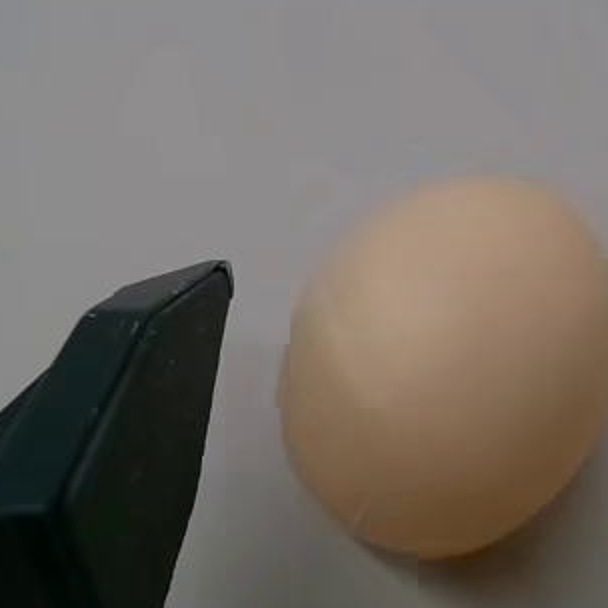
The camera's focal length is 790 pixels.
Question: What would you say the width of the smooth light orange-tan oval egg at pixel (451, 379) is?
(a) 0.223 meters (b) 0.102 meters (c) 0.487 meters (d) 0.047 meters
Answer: d

